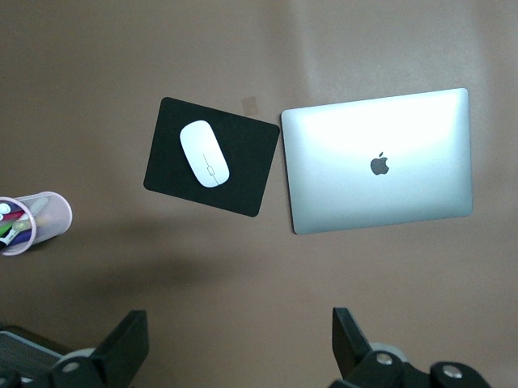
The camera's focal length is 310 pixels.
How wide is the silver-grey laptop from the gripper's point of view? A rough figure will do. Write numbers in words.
Twenty-one centimetres.
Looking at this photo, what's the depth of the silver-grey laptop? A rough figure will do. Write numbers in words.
Fifty-two centimetres.
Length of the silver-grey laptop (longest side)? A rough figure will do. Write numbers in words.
Thirty centimetres.
